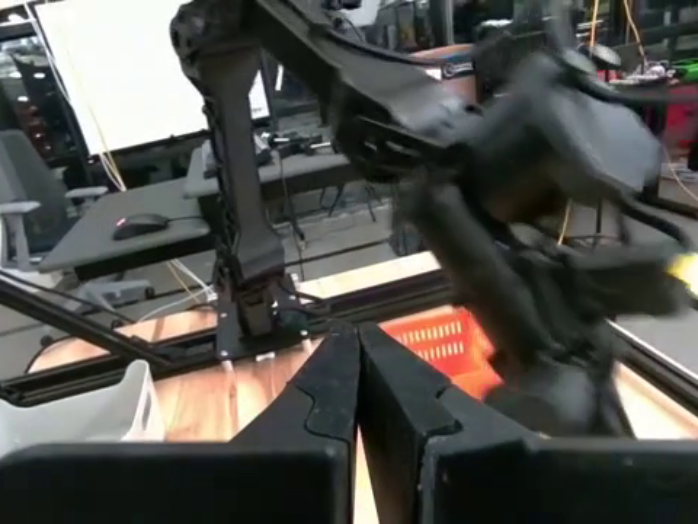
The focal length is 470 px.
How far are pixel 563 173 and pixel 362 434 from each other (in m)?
0.184

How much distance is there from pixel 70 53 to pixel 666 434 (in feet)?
10.382

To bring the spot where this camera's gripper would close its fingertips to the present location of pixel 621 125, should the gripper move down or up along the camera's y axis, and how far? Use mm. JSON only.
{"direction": "up", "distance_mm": 85}

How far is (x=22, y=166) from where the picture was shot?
8.025ft

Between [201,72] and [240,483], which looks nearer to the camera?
[240,483]

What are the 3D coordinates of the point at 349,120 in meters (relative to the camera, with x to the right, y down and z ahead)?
(0.000, -0.092, 0.305)

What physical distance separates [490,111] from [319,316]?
444 mm

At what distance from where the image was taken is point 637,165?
23.0 centimetres

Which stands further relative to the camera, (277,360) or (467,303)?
(277,360)

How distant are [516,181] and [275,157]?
0.870 meters

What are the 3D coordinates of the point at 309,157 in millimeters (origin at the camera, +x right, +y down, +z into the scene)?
(-91, -231, 1043)

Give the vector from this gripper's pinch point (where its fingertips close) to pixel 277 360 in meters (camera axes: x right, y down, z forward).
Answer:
(-0.098, 0.109, 0.498)

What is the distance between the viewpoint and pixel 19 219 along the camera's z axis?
2223 millimetres

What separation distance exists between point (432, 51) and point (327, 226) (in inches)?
62.12

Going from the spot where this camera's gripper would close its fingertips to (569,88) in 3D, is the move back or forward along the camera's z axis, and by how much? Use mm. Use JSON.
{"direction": "forward", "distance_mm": 124}

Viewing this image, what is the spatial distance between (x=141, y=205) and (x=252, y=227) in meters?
0.798

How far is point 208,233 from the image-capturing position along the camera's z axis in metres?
0.984

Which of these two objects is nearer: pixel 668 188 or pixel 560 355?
pixel 560 355

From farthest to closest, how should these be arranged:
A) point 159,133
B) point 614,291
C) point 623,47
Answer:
point 159,133, point 623,47, point 614,291

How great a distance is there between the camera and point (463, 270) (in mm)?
280

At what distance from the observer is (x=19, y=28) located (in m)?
2.865

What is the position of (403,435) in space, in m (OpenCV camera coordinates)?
(0.008, 0.025, 0.067)

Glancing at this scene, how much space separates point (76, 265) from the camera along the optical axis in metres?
0.928

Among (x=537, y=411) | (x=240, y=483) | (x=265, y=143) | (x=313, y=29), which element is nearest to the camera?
(x=240, y=483)

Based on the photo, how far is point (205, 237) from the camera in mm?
984

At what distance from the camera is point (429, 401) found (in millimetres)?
69

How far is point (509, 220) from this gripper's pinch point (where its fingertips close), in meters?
0.182
